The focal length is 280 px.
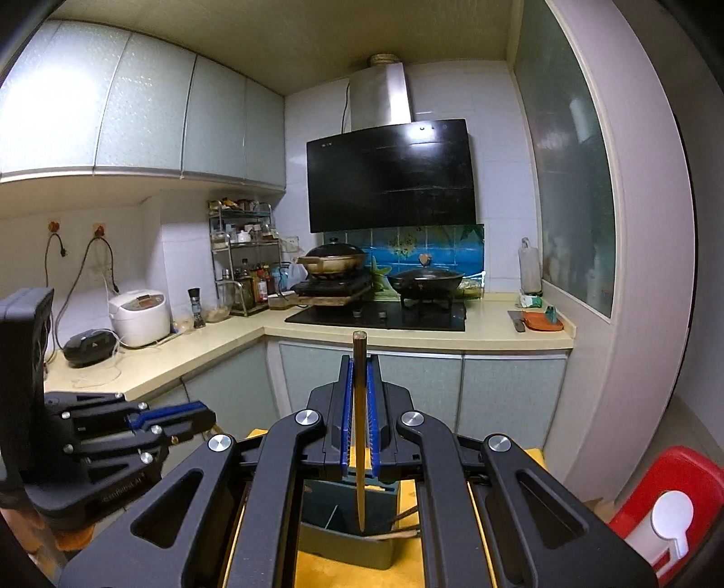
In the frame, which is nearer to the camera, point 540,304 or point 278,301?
point 540,304

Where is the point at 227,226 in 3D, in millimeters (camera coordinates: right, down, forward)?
(-647, -347, 1227)

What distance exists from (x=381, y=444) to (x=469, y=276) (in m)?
1.35

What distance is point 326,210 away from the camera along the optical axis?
1371mm

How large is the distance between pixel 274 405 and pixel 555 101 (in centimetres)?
171.1

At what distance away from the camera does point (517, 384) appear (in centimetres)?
79.8

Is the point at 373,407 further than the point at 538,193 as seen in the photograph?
No

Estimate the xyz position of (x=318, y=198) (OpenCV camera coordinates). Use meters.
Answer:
(-0.213, -0.509, 1.371)

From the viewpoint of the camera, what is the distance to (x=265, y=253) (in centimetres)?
154.9

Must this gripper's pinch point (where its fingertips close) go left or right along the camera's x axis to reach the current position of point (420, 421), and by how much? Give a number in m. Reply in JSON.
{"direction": "right", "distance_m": 0.017}

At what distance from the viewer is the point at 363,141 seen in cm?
122.4

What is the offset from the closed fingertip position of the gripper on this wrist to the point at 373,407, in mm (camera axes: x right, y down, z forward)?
(4, -1, -43)

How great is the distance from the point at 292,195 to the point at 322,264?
2.185 ft

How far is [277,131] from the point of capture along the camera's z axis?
4.706 ft

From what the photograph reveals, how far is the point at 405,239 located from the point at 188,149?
1.12 metres

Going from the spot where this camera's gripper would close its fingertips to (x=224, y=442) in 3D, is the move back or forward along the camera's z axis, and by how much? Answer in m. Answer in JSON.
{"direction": "back", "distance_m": 0.066}

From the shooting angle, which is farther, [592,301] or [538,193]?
[538,193]

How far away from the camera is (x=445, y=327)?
95.1 centimetres

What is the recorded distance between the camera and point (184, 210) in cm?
109.5

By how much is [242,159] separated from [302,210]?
48.0cm

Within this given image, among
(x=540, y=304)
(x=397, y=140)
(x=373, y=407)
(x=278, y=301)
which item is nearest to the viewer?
(x=373, y=407)

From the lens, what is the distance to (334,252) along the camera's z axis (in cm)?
118.7

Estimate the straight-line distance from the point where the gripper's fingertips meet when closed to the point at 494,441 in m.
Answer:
0.07

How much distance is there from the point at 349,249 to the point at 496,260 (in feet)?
2.35

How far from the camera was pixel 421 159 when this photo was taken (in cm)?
115.4

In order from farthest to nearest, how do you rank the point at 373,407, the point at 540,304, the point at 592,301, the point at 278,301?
the point at 278,301
the point at 540,304
the point at 592,301
the point at 373,407

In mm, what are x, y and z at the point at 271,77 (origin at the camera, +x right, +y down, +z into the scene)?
(-511, -1273, 1177)
